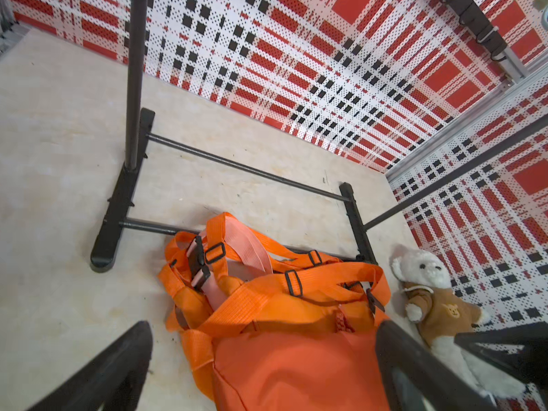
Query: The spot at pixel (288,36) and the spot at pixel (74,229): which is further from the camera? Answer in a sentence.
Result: Measured from the camera, the farther of the spot at pixel (288,36) and the spot at pixel (74,229) is the spot at pixel (288,36).
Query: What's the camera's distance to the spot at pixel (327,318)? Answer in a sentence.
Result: The photo places the spot at pixel (327,318) at a depth of 38.4 centimeters.
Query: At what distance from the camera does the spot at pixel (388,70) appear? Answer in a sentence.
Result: Seen from the camera, the spot at pixel (388,70) lies at a depth of 65.6 centimeters.
